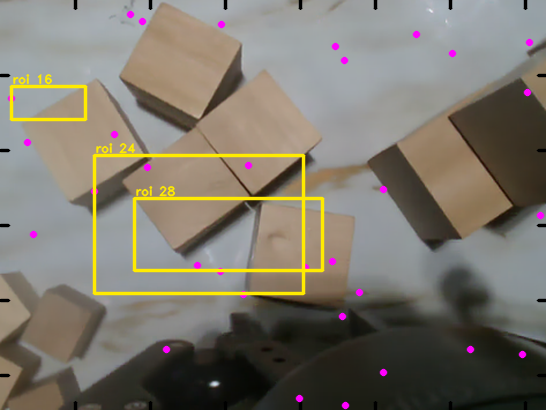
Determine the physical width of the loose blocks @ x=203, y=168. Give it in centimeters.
Around 4.8 cm, I'd say.

